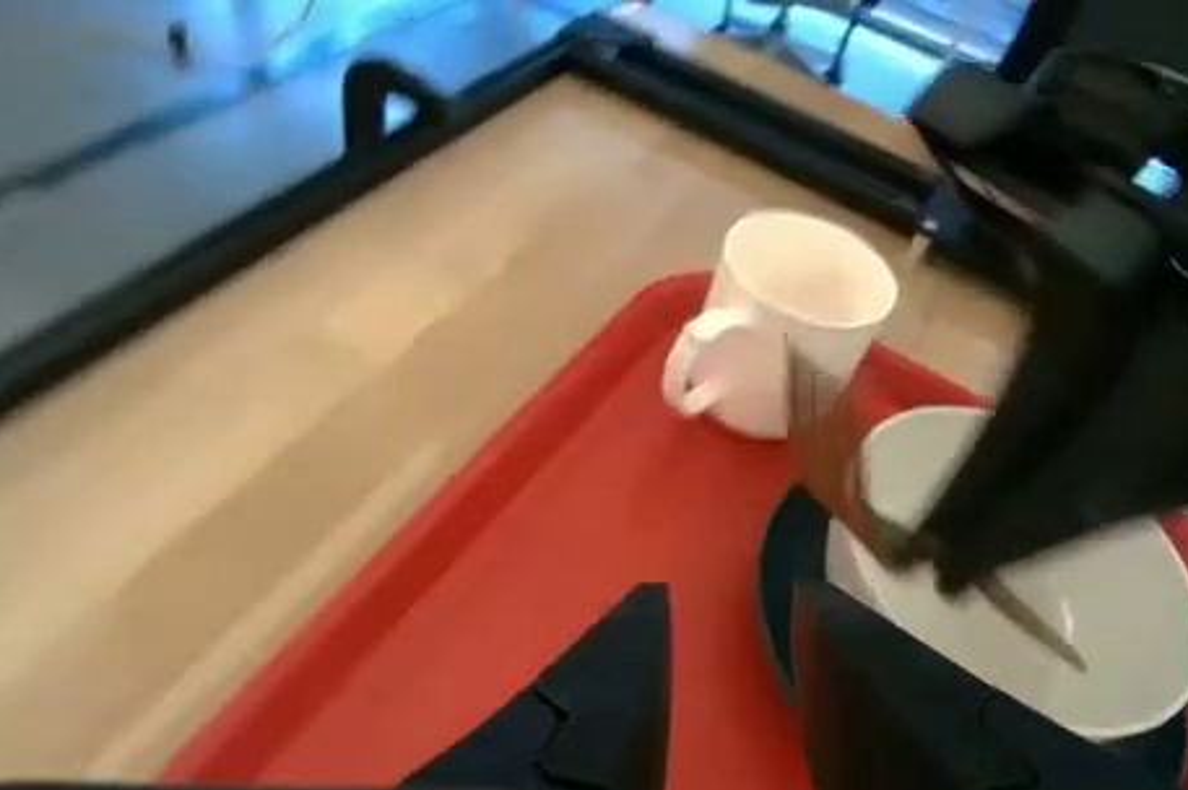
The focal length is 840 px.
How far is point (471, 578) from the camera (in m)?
0.37
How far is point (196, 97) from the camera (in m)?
2.09
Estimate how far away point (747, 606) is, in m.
0.39
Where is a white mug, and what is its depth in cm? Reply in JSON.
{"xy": [773, 313], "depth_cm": 38.7}
